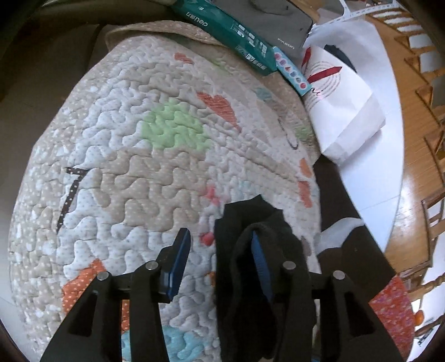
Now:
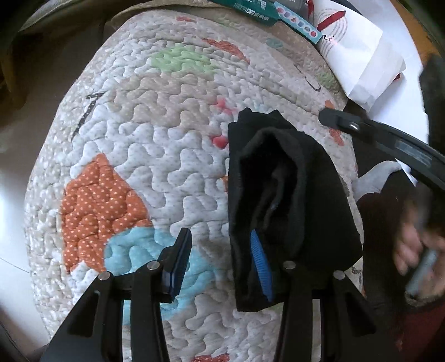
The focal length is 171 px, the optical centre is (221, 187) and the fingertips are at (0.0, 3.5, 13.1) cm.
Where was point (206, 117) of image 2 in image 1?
[196, 213]
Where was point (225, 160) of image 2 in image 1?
[211, 257]
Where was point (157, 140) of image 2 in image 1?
[153, 247]
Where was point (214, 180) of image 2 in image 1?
[202, 278]
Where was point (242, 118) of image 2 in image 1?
[228, 210]
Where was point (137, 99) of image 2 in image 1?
[127, 192]
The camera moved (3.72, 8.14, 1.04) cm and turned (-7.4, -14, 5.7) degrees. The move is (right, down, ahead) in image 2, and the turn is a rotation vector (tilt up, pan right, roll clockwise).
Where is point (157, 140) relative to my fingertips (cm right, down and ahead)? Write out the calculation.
Match in image 1: (153, 247)
Lens distortion: too large to triangulate
Depth by eye ≈ 14.5 cm
Right of the camera ≈ -5.8 cm
Down from the camera ≈ -4.2 cm
Offset = (right, down, depth) - fingertips = (-5.8, -4.2, 14.5) - (0.0, 3.5, 13.1) = (-5.8, -7.7, 1.4) cm
Between the fingers? no
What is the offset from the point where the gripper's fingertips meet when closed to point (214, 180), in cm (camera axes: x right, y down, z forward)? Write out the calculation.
Match in image 1: (202, 278)
Lens distortion: too large to triangulate
Depth by eye ≈ 16.3 cm
Right of the camera = (x - centre x) × depth / focal length = (214 - 221) × 16.3 / 171 = -0.7 cm
Down from the camera = (y - centre y) × depth / focal length = (180 - 187) × 16.3 / 171 = -0.7 cm
Offset = (right, down, depth) - fingertips = (-0.7, -0.7, 16.3) - (0.0, 3.5, 13.1) = (-0.7, -4.2, 3.2) cm
Between the fingers? no
